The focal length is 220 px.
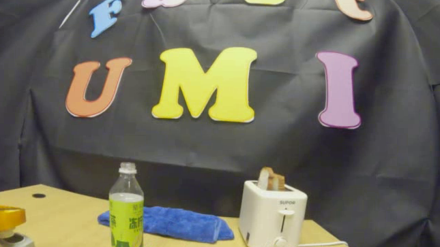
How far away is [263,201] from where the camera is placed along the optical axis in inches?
17.30

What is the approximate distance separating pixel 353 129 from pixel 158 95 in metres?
0.676

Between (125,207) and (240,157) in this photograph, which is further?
(240,157)

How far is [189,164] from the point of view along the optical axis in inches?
27.95

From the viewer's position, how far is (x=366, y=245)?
20.52 inches

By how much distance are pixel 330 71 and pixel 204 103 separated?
44.1 cm

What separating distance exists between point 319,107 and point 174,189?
560mm

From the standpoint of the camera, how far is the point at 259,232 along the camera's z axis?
42.5 centimetres

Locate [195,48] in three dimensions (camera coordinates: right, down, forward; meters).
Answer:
(-0.088, -0.339, 0.832)

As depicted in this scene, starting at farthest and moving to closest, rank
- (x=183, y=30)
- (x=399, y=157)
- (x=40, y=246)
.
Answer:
(x=183, y=30), (x=399, y=157), (x=40, y=246)

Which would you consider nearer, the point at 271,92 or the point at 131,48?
the point at 271,92

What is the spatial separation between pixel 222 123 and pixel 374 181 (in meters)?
0.540

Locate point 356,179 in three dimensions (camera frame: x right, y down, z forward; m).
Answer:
(0.436, 0.174, 0.594)

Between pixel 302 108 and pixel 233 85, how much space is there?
0.241 m

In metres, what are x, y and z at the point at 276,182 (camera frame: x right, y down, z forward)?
(0.142, 0.158, 0.524)

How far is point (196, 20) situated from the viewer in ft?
2.874

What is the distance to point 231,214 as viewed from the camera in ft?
2.218

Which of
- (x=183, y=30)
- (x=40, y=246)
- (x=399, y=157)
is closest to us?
(x=40, y=246)

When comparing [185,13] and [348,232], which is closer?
[348,232]

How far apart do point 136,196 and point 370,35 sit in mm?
963

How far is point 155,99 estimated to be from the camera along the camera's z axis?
80.1 cm

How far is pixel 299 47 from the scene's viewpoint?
740 millimetres

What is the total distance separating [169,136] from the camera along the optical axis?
0.751 meters
